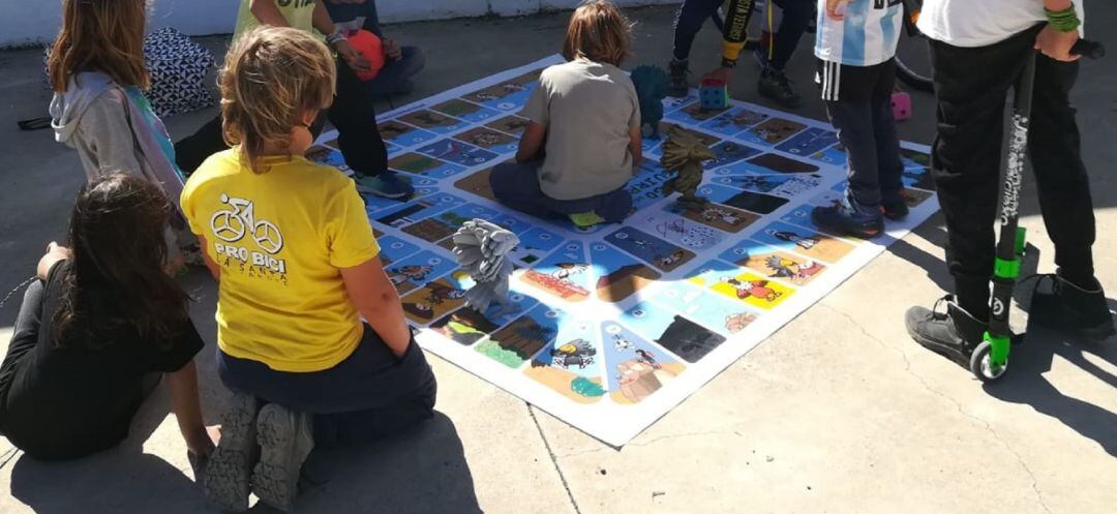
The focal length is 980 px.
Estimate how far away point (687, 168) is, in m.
3.801
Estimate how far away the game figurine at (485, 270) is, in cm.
313.5
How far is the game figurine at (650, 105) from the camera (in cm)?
444.1
